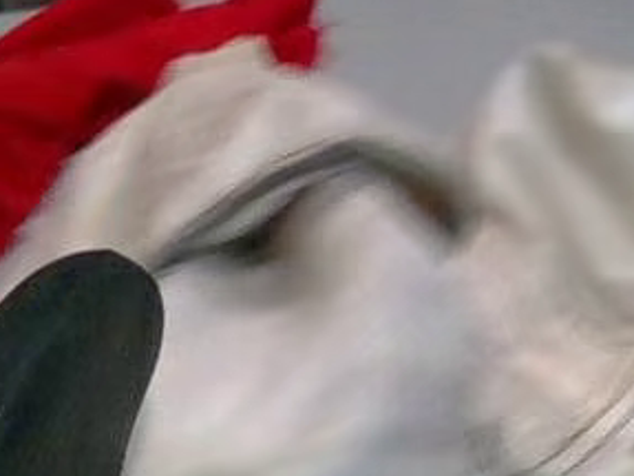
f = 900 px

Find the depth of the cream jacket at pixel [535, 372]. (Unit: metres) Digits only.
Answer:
0.259
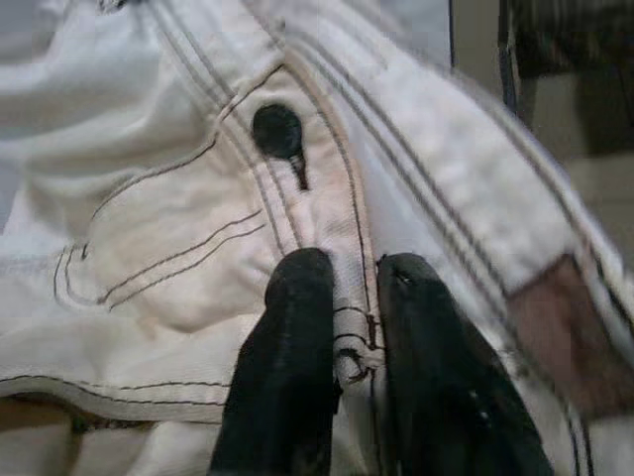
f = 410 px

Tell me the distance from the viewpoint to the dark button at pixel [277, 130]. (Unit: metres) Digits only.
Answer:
0.113
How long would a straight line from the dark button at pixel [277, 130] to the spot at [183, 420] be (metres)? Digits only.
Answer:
0.079
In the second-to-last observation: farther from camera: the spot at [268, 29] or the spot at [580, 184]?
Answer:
spot at [268, 29]
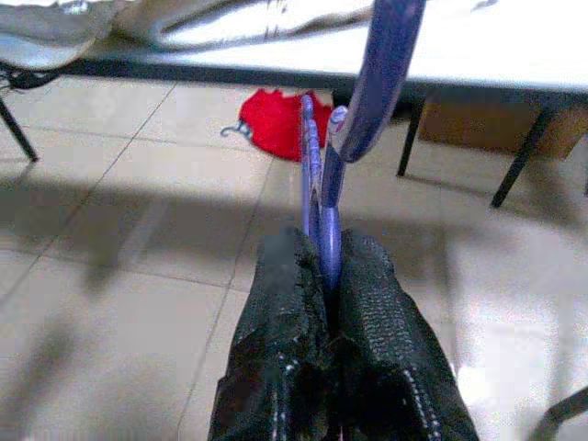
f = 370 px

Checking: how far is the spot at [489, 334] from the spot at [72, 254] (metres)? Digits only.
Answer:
1.127
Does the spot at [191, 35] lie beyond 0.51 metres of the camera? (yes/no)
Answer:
No.
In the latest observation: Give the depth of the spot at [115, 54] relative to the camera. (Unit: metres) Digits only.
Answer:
0.258
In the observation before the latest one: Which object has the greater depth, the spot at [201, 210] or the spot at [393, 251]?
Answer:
spot at [201, 210]
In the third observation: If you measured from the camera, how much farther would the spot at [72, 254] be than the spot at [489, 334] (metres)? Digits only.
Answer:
0.179
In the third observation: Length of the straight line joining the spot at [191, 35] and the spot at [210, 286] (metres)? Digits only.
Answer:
0.791
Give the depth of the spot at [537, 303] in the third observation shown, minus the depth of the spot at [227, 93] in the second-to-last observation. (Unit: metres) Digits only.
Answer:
0.794
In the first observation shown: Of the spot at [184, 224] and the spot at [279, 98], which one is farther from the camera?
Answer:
spot at [279, 98]
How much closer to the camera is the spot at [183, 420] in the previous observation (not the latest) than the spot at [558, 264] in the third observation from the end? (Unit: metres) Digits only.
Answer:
0.197
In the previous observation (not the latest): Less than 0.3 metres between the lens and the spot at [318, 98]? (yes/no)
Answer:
Yes.
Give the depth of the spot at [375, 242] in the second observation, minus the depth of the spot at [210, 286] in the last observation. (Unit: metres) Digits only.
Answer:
-0.870
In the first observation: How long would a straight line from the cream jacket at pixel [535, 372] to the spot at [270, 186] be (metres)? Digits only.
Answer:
0.110
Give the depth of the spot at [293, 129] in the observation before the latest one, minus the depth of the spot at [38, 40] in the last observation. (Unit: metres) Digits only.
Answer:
-0.138
